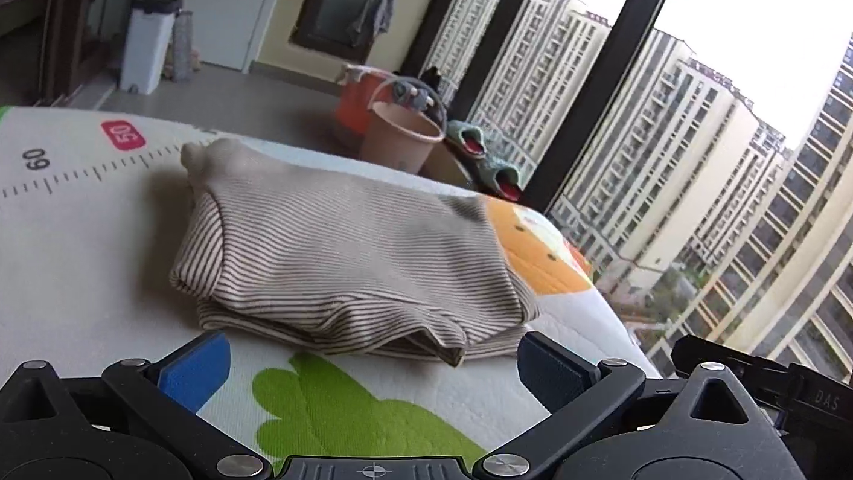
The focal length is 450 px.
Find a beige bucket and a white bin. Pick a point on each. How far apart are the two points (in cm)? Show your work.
Beige bucket: at (401, 136), depth ≈ 157.0 cm
White bin: at (153, 13), depth ≈ 143.8 cm
Gap in the image plane ≈ 105.7 cm
Depth gap = 157.0 - 143.8 = 13.2 cm
Straight-line distance = √(gap in the image plane² + depth gap²) = √(105.7² + 13.2²) = 106.5 cm
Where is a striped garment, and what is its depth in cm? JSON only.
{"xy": [325, 261], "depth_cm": 33.3}
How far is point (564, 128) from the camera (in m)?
1.261
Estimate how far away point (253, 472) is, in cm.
6.0
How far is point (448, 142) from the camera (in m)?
1.790
